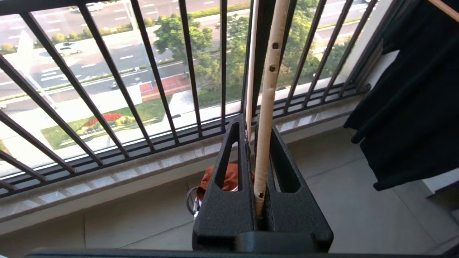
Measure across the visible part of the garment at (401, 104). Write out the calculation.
True span ≈ 59.3 cm
Opposite edges: (401, 15), (401, 183)
Span in the image = 183 − 15 = 168 px
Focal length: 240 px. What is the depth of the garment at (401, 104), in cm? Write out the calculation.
Distance = focal length × true span ÷ span in the image = 240 × 59.3 ÷ 168 = 84.7 cm
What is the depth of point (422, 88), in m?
0.739
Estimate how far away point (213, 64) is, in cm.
92.8
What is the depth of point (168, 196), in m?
1.397
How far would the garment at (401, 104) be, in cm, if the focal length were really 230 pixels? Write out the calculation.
Distance = focal length × true span ÷ span in the image = 230 × 59.3 ÷ 168 = 81.2 cm
